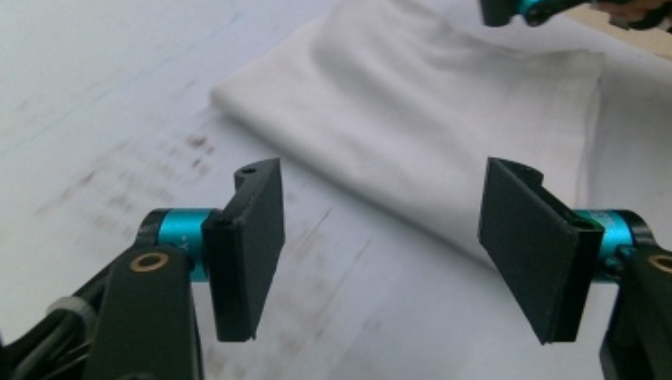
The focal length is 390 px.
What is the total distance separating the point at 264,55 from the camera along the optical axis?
0.23 m

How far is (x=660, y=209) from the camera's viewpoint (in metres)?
0.21

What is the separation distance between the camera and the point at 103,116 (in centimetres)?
20.2

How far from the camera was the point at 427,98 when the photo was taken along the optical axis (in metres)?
0.22

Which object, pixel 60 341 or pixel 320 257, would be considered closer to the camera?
pixel 60 341

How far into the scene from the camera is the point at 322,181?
196 millimetres

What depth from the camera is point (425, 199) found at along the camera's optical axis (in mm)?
185

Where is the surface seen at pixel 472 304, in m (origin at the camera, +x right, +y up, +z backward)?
(0.058, -0.049, -0.167)

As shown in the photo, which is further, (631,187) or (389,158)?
(631,187)

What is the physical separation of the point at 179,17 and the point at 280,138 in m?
0.13

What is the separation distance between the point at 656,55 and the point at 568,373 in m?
0.32

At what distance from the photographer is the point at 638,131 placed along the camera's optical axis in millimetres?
257

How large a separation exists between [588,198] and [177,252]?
219mm

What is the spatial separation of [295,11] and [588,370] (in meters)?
0.28

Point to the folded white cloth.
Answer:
(436,111)

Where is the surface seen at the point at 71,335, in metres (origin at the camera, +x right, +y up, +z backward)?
(-0.044, -0.024, -0.067)

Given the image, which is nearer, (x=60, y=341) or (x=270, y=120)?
(x=60, y=341)

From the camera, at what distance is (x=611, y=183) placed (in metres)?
0.22
